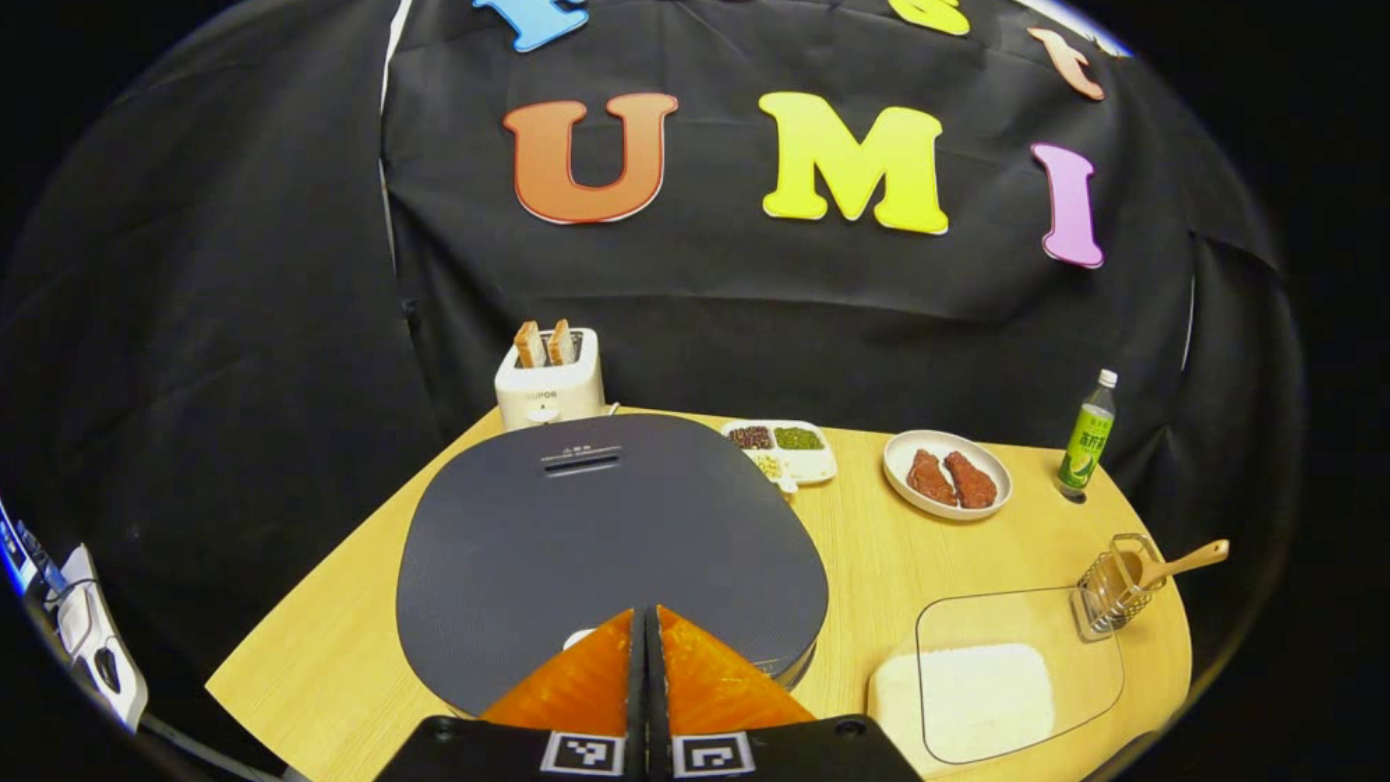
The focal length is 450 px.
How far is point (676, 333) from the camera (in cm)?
81.9
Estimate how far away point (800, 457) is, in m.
0.608
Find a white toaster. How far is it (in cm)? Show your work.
Location: (543, 393)
Endpoints: (494, 386), (600, 369)
Apparent span = √((600 - 494)² + (386 - 369)²) = 107 px
Physical span ≈ 13.9 cm
Depth = focal length × physical span / apparent span = 450 × 13.9 / 107 = 58.5 cm
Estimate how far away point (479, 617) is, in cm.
15.4
